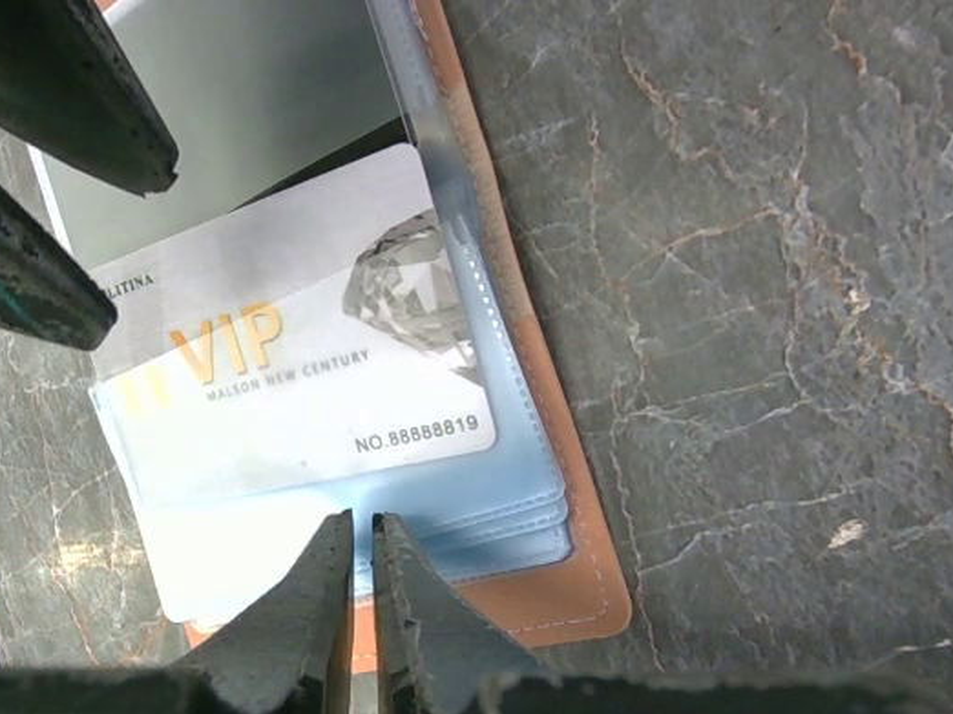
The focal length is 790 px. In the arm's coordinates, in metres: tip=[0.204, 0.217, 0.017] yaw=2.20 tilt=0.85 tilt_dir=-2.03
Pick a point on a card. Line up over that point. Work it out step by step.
Card: pixel (285, 357)
Spot straight below the gripper: (391, 514)
Error right in the picture ≈ -0.016 m
Error up in the picture ≈ 0.032 m
Picture right, in the arm's axes = (cos(yaw), sin(yaw)) = (cos(2.20), sin(2.20)) = (-0.589, 0.808)
Picture up, in the arm's axes = (-sin(yaw), cos(yaw)) = (-0.808, -0.589)
Move = error right × picture right + error up × picture up = -0.016 × (-0.589, 0.808) + 0.032 × (-0.808, -0.589) = (-0.016, -0.032) m
Goal = tip + move = (0.204, 0.217) + (-0.016, -0.032) = (0.188, 0.185) m
Length of the move = √((-0.016)² + (-0.032)²) = 0.036 m
Already lined up (within 0.02 m)? 0.036 ≥ 0.02, so no
